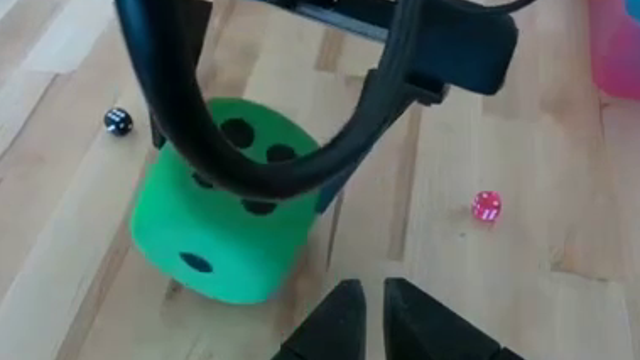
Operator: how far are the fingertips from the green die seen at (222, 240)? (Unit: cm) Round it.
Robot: Something like 14 centimeters.
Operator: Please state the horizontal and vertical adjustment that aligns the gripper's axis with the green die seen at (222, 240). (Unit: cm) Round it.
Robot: Go 6 centimeters left and 4 centimeters down.
